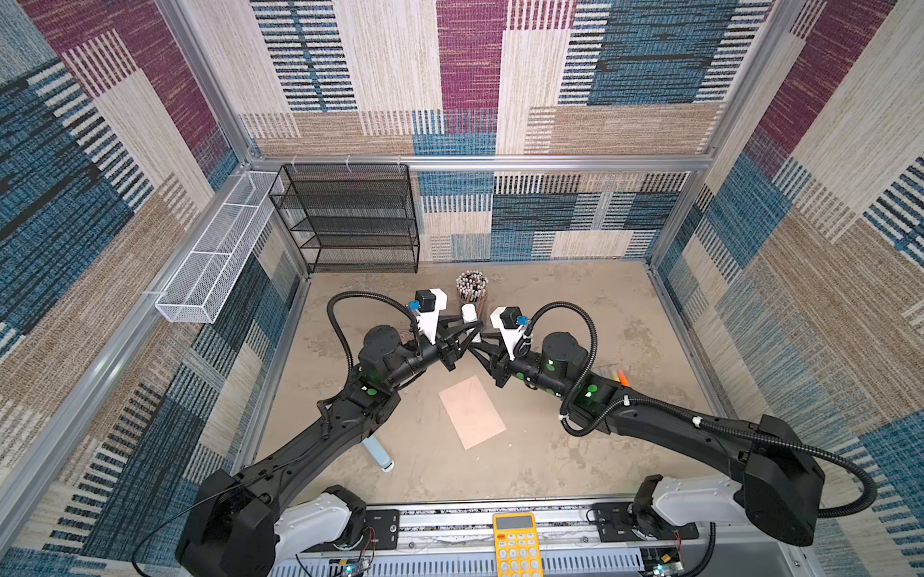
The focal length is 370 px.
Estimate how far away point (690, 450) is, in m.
0.50
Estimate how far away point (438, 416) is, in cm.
90.6
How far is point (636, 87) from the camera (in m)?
0.83
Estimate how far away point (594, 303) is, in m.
1.13
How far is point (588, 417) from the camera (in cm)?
57.7
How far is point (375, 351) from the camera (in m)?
0.56
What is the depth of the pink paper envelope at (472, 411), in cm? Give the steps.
Edges: (452, 421), (491, 401)
True size: about 10.9 cm
Apparent size = sqrt((491 - 452)^2 + (421 - 401)^2) = 44 px
Distance = focal length * true size / apparent size = 370 * 10.9 / 44 = 91.7 cm
